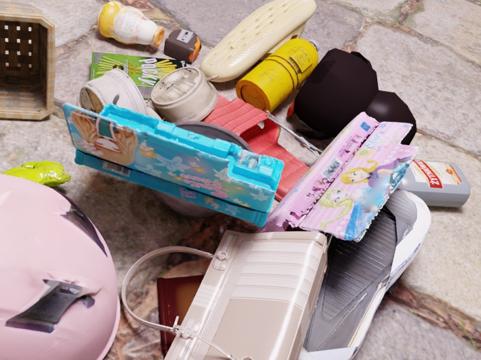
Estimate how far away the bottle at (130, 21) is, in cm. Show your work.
Edge pixels: (98, 15), (163, 39)
True span: about 11.6 cm
Span in the image = sqrt((163 - 98)^2 + (39 - 15)^2) = 69 px
Focal length: about 580 px
Depth = focal length * true span / span in the image = 580 * 11.6 / 69 = 97.5 cm
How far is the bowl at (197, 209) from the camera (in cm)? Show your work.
Edge pixels: (221, 127), (174, 211)
True span: about 12.2 cm
Span in the image = sqrt((221 - 174)^2 + (211 - 127)^2) = 96 px
Depth = focal length * true span / span in the image = 580 * 12.2 / 96 = 73.7 cm
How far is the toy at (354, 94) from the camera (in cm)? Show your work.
Edge pixels: (287, 115), (413, 115)
True span: about 18.9 cm
Span in the image = 413 - 287 = 126 px
Depth = focal length * true span / span in the image = 580 * 18.9 / 126 = 87.0 cm
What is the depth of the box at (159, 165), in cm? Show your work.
Edge pixels: (66, 119), (276, 192)
True span: about 24.3 cm
Span in the image = sqrt((276 - 66)^2 + (192 - 119)^2) = 222 px
Depth = focal length * true span / span in the image = 580 * 24.3 / 222 = 63.5 cm
